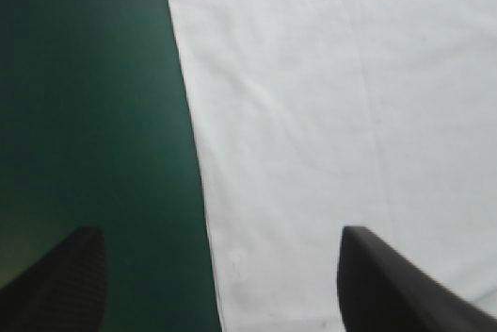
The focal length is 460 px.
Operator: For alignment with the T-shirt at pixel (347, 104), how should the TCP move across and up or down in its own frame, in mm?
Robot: Right 91 mm, down 24 mm.
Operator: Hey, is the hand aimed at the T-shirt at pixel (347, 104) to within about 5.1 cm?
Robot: No.
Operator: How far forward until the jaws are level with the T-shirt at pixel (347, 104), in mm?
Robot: Approximately 217 mm.
